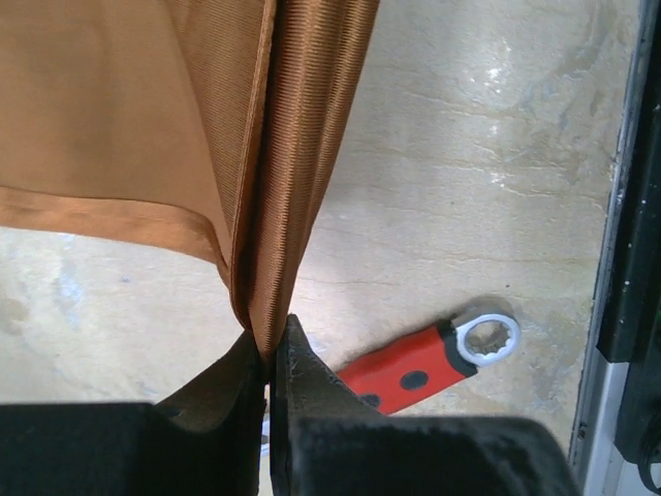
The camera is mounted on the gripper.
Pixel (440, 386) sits 229 mm from the camera.
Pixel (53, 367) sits 237 mm from the camera.
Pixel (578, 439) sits 263 mm from the camera.
